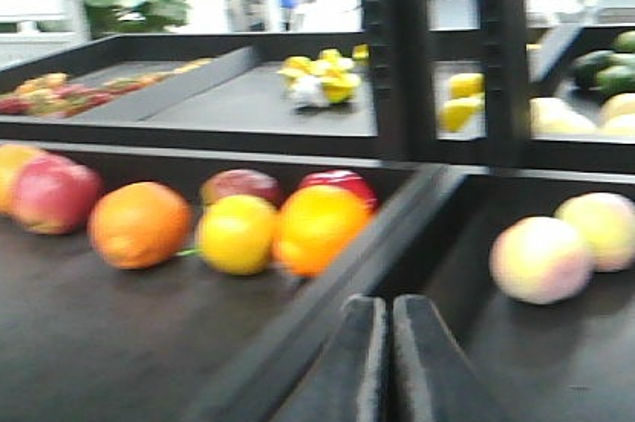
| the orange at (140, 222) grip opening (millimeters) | 105 |
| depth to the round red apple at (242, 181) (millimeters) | 866 |
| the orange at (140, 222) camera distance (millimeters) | 791 |
